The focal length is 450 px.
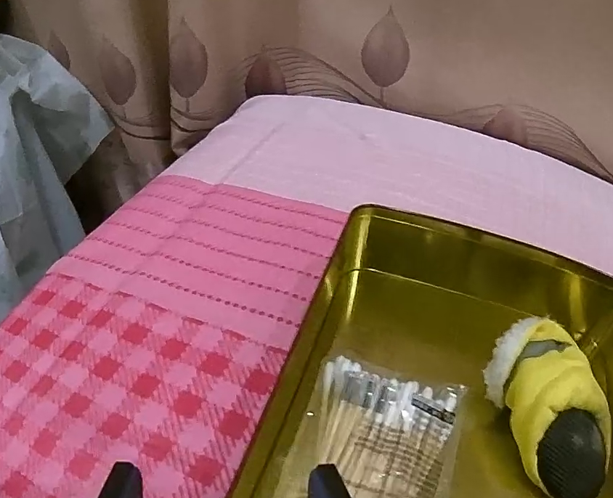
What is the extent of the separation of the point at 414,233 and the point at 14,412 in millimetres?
237

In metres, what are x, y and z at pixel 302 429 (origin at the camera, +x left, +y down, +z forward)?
(0.000, 0.075, 0.177)

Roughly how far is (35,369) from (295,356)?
15.3 cm

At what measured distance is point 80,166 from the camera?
2.450ft

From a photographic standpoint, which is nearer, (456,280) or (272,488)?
(272,488)

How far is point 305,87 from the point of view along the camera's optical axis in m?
0.526

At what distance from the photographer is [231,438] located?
18.5 centimetres

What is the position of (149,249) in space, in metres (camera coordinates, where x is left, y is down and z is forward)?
(0.106, -0.002, 0.291)

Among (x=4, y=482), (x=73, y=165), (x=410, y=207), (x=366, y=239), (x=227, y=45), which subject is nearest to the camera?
(x=4, y=482)

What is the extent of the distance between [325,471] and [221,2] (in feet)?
1.542

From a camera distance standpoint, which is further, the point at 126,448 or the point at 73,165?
the point at 73,165

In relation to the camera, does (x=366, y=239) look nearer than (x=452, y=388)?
No

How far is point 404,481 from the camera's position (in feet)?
0.518

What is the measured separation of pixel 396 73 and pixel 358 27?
2.58 inches

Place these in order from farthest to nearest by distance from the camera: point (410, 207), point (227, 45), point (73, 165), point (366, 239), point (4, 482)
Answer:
point (73, 165), point (227, 45), point (410, 207), point (366, 239), point (4, 482)

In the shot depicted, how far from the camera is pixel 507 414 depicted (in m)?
0.198

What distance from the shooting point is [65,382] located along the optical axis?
20.1cm

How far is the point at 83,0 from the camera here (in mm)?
407

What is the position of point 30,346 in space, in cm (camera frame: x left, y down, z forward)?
(16.0, 5.1, 21.8)

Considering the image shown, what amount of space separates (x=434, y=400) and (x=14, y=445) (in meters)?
0.205

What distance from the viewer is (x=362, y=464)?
16.0 cm

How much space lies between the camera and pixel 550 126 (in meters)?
0.416

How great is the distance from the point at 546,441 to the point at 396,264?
13.1 centimetres
